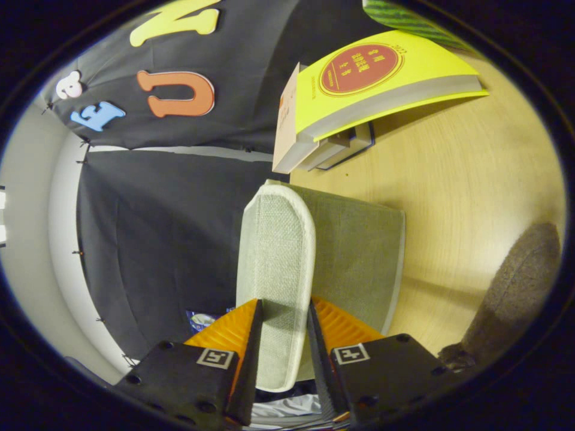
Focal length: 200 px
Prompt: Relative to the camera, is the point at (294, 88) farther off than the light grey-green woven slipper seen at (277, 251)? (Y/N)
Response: Y

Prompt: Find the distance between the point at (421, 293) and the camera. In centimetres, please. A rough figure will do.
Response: 16

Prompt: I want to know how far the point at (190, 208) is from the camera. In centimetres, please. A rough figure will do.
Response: 101

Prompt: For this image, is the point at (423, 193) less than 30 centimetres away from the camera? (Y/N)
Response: Y

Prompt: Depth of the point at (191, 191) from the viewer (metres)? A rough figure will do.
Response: 1.00

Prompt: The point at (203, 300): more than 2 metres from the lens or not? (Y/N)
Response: N

